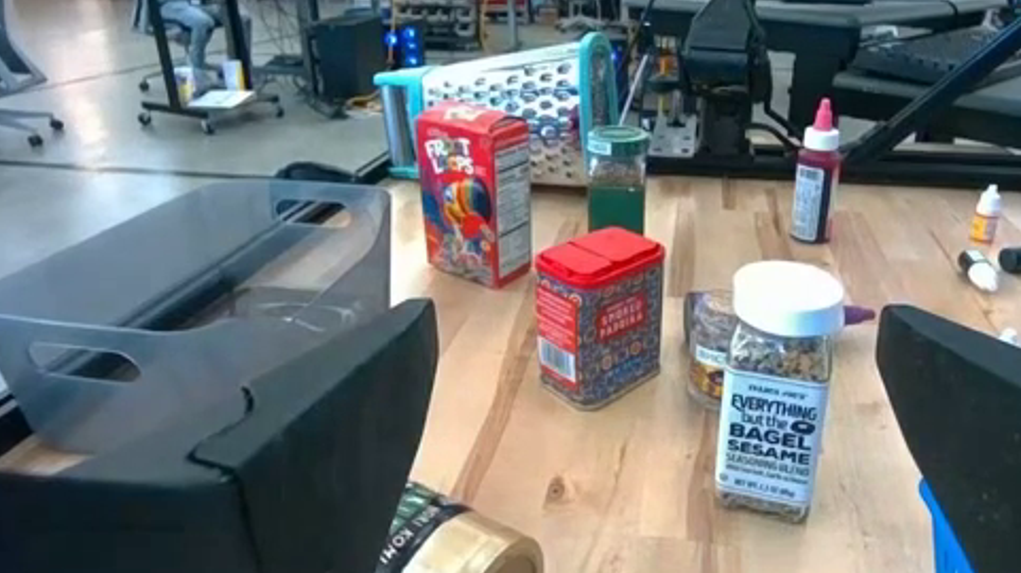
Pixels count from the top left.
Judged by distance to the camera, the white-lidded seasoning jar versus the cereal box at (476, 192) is closer.
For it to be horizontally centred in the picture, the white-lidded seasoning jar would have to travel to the left.
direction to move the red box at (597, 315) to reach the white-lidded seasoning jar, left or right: right
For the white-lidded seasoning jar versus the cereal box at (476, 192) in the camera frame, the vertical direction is down.
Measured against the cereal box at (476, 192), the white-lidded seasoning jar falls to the right in the image.
